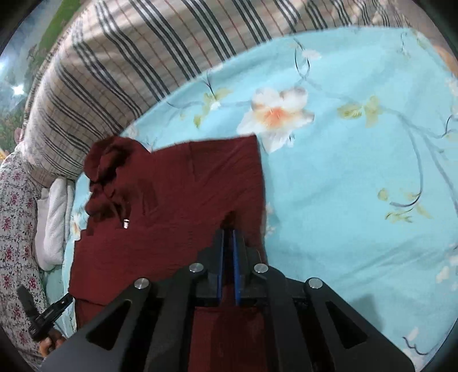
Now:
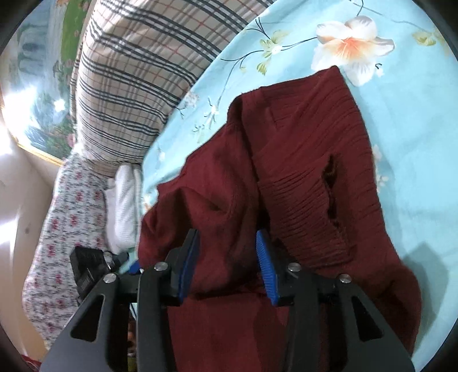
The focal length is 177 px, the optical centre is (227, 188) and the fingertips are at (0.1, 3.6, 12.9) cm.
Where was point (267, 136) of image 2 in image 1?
[186, 185]
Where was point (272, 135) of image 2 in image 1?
[190, 185]
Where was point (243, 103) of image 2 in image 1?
[173, 152]
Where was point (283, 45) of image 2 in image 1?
[222, 102]
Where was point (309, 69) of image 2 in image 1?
[234, 131]
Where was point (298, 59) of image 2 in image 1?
[228, 119]
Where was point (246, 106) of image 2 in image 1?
[175, 155]
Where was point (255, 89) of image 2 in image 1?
[185, 143]
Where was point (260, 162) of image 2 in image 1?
[176, 206]
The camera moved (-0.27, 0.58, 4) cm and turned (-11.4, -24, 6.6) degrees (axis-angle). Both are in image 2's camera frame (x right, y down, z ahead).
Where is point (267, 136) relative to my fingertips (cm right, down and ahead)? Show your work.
Match in image 1: (186, 185)
Lens distortion: too large to triangulate
Depth ≈ 17.0 cm
Right of the camera ≈ 4.0 cm
Down from the camera ≈ -5.3 cm
From the fingertips = (right, down, depth) - fingertips = (4.0, -5.3, 17.0) - (0.1, 3.6, 12.9) = (3.9, -8.9, 4.1) cm
Between the fingers? no
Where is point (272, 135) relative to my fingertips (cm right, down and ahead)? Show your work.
Match in image 1: (190, 185)
Lens distortion: too large to triangulate
Depth ≈ 16.6 cm
Right of the camera ≈ 4.4 cm
Down from the camera ≈ -5.2 cm
From the fingertips = (right, down, depth) - fingertips = (4.4, -5.2, 16.6) - (0.1, 3.6, 12.9) = (4.3, -8.8, 3.7) cm
Between the fingers? no
